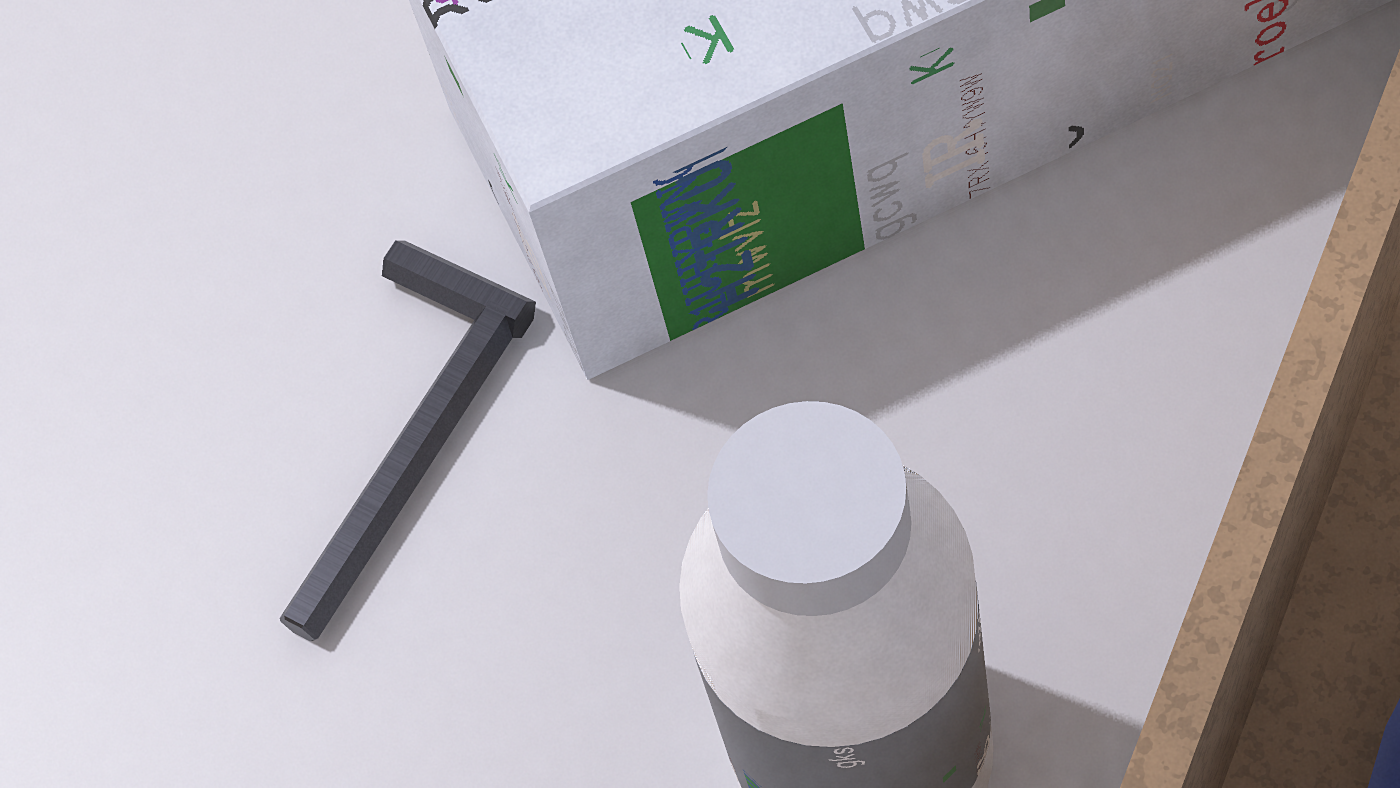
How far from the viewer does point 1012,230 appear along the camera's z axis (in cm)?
60.7

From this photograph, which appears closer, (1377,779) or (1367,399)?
(1377,779)

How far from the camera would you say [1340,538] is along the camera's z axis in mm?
566

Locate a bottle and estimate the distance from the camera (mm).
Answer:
[835,611], 463 mm

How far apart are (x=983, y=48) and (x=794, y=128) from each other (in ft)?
0.127

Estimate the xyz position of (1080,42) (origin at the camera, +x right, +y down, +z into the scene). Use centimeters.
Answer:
(7.2, -6.7, 57.8)

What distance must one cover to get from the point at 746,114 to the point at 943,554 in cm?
10.6

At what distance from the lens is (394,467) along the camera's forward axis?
591 mm

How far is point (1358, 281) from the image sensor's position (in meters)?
0.509

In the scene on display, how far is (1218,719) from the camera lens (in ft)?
1.636

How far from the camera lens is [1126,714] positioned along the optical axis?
0.560 meters

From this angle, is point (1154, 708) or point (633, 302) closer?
point (1154, 708)

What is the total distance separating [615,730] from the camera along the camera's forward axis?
0.570m

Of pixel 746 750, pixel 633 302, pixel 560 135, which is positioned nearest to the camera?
pixel 746 750

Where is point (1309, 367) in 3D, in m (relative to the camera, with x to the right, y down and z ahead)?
(0.100, -0.004, 0.503)

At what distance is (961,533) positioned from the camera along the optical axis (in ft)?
1.606

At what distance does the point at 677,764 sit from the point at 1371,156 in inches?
6.60
